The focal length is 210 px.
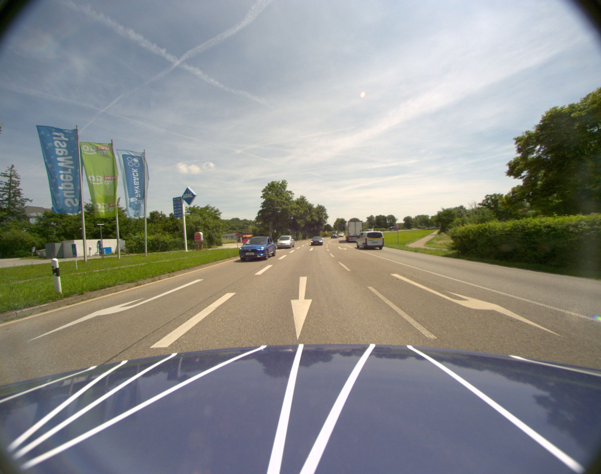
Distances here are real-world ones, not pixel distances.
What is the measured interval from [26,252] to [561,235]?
204 ft

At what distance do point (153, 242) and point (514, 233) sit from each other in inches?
1411

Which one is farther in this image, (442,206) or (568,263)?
(442,206)

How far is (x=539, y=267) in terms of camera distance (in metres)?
8.65

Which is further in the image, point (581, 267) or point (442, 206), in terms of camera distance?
point (442, 206)

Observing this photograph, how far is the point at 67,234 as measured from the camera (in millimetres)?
40692

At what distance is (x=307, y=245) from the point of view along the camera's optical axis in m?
34.2

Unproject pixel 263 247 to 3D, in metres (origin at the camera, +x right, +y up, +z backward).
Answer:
(-2.60, -0.57, -14.33)

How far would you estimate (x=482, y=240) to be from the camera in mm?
11361

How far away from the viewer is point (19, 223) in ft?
122

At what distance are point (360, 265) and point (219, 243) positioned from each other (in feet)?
142

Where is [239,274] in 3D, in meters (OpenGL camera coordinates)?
(-2.96, -1.67, -10.06)

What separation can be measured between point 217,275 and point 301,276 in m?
4.09

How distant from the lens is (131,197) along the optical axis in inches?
727

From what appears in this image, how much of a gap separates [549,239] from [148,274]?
16.1 metres

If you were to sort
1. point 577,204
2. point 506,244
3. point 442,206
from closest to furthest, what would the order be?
1. point 506,244
2. point 577,204
3. point 442,206

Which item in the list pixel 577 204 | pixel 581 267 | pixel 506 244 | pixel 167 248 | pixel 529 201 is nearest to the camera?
pixel 581 267

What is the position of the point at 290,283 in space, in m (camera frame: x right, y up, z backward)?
(-0.41, -1.59, -7.63)

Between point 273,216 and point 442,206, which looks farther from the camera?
point 442,206

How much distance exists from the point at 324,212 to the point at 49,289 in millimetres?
74068

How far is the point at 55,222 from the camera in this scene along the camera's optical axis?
133 feet

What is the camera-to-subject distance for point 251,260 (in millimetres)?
16100

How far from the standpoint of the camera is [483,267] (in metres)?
9.70
